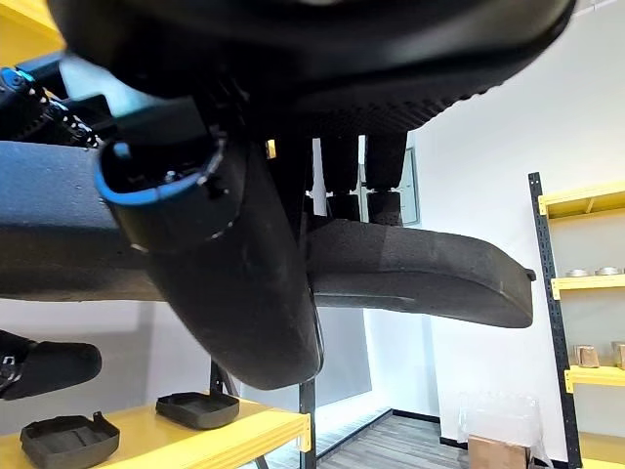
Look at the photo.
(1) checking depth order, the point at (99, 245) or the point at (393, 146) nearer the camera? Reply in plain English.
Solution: From the camera's viewpoint, the closer of the point at (99, 245) and the point at (393, 146) is the point at (99, 245).
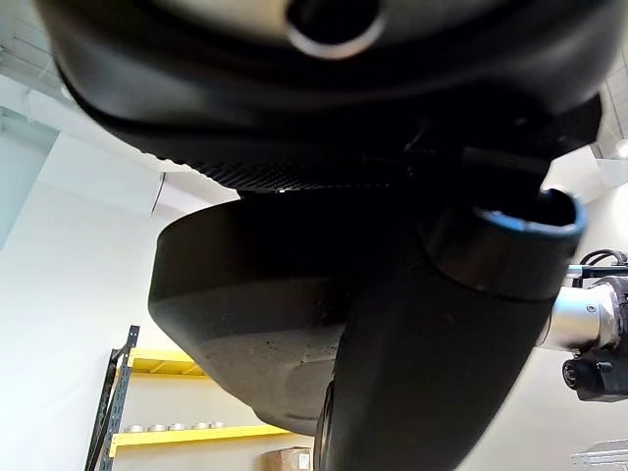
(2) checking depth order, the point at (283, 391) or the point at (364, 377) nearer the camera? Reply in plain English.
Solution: From the camera's viewpoint, the closer of the point at (283, 391) and the point at (364, 377) is the point at (364, 377).
